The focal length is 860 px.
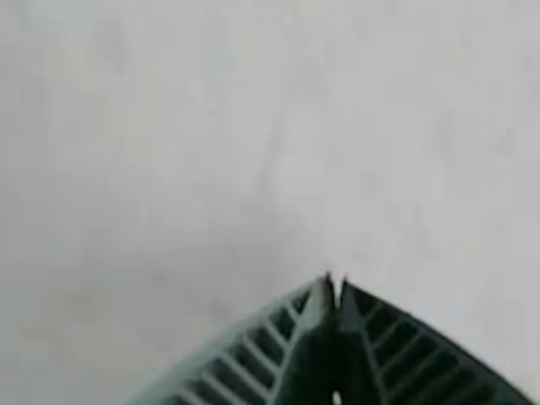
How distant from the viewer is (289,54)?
174mm

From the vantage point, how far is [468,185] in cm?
16.7

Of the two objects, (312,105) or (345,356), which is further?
(312,105)

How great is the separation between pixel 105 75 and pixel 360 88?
5.2 cm

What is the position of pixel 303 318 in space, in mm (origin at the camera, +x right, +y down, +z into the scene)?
(5, 16, 122)

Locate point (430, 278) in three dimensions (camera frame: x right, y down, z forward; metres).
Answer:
(0.031, 0.015, 0.166)

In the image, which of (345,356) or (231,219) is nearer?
(345,356)

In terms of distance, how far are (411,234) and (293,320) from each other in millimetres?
53

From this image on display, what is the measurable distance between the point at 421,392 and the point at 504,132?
75 millimetres

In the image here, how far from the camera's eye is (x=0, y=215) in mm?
181

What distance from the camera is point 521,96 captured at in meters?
0.166

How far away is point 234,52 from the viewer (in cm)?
17.6

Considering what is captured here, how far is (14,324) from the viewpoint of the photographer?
0.179 meters

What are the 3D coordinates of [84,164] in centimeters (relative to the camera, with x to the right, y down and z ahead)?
(-3.7, -0.8, 17.9)

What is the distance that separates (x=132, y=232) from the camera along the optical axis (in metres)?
0.176

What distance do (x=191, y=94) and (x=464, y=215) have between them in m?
0.060

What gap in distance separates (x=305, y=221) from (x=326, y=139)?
0.017m

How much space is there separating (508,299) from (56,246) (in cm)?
9.0

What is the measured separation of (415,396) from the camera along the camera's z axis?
107 mm

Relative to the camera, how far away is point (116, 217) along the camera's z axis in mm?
177
